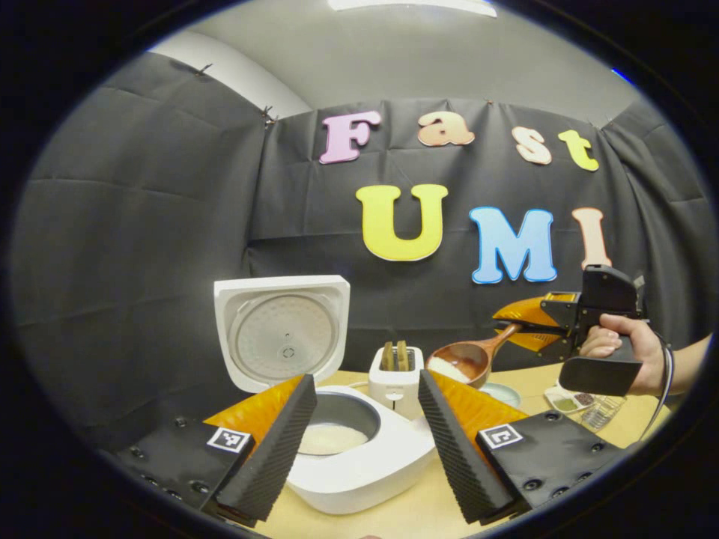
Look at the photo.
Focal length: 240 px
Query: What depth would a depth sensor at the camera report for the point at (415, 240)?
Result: 90.0cm.
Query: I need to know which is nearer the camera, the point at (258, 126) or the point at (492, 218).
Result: The point at (492, 218).
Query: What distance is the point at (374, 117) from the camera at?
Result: 97.4cm.
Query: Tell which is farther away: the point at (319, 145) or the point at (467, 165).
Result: The point at (319, 145).
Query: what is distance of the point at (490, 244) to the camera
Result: 82.7cm.
